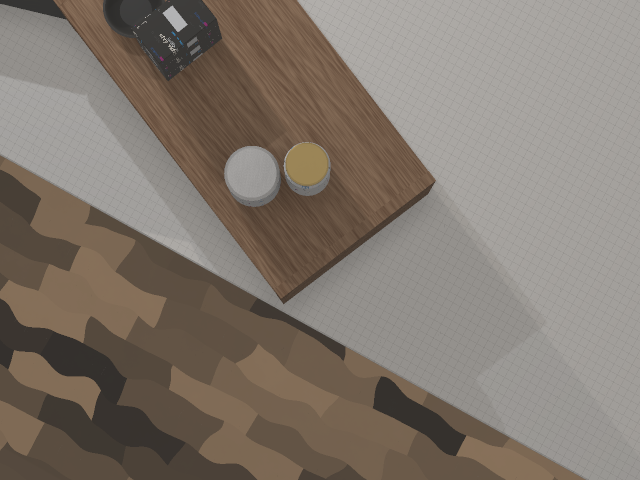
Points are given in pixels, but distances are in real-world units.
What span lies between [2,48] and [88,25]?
274 mm

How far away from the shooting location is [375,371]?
4172 millimetres

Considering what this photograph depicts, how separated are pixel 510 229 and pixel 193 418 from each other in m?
1.07

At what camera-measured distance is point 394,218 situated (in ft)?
10.71

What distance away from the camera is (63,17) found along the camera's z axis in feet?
10.86

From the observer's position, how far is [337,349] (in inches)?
164.34

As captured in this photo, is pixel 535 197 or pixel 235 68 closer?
pixel 235 68

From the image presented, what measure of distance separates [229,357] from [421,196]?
104.2cm

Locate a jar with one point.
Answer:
(307,168)

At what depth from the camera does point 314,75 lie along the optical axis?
10.133 feet

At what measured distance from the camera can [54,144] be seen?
3.31 meters

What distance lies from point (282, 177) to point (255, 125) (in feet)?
0.27

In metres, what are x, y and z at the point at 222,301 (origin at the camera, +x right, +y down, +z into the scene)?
(-0.183, 0.115, 4.180)

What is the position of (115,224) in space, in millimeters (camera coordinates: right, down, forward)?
(-385, -29, 4189)

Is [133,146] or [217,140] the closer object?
[217,140]

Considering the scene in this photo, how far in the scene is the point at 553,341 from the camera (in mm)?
3294

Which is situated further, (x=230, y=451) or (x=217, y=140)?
(x=230, y=451)

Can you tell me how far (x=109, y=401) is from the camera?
4.17m
